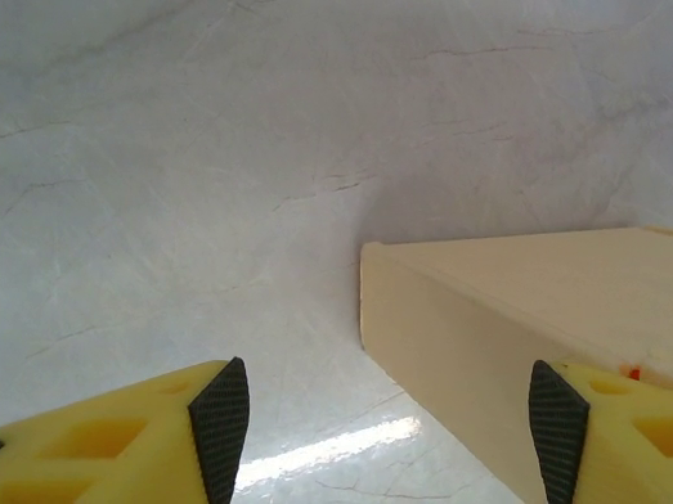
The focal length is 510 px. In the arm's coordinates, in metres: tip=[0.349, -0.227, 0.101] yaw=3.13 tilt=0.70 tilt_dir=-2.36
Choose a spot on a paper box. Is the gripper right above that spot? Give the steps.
Paper box: at (599, 311)
Spot straight below the gripper: (260, 312)
Gap right in the image ~ 0.056 m
Gap up in the image ~ 0.008 m
Image right, in the arm's axes = (cos(yaw), sin(yaw)) = (cos(3.13), sin(3.13)) = (-1.000, 0.012)
Image up, in the arm's axes = (-sin(yaw), cos(yaw)) = (-0.012, -1.000)
Move = gap right * image right + gap up * image up = 0.056 * (-1.000, 0.012) + 0.008 * (-0.012, -1.000) = (-0.056, -0.007) m
New position = tip + move = (0.349, -0.227) + (-0.056, -0.007) = (0.293, -0.234) m
Distance to move = sqrt((-0.056)**2 + (-0.007)**2) = 0.056 m
Lined up (within 0.02 m)? 0.056 >= 0.02, so no
